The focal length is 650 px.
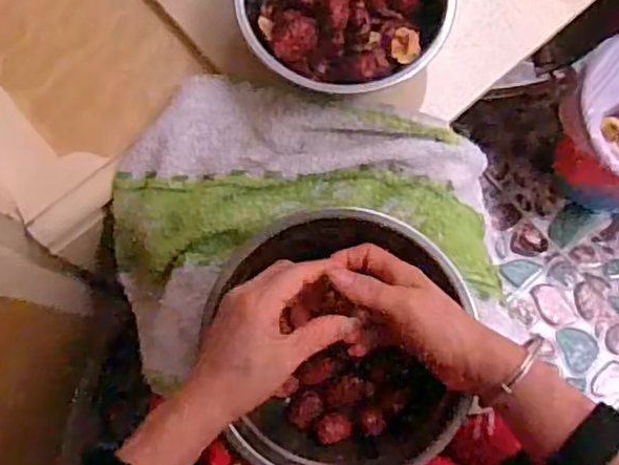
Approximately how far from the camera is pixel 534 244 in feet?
3.04

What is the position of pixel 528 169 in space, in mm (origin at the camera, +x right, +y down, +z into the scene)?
(323, -93, 949)

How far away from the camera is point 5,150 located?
55.8 centimetres

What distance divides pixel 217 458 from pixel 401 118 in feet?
0.94

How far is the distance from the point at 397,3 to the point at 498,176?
1.688 feet

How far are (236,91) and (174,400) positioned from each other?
9.53 inches

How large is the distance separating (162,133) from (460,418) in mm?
313

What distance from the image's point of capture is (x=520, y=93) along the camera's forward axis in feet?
3.16

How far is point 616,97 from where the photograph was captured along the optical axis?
2.470 ft

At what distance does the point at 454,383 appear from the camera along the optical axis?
0.42 meters

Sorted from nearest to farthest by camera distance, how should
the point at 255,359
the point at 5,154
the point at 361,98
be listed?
the point at 255,359 < the point at 361,98 < the point at 5,154

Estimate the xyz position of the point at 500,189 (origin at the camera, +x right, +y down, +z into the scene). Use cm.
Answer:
(28.3, -6.4, 95.1)

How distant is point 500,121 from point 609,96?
225mm

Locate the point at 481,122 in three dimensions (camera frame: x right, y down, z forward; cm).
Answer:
(25.8, -16.6, 96.8)

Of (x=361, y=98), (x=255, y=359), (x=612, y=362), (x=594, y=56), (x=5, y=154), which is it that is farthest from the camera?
(x=612, y=362)

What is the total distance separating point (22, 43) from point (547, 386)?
494mm

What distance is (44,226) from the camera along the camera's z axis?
0.53 meters

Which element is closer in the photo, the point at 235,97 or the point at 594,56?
the point at 235,97

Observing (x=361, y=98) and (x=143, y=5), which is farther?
(x=143, y=5)

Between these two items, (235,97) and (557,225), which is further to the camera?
(557,225)

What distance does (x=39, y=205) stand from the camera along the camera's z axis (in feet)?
1.78

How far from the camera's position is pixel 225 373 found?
0.41 m

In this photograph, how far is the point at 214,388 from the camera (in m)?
0.41
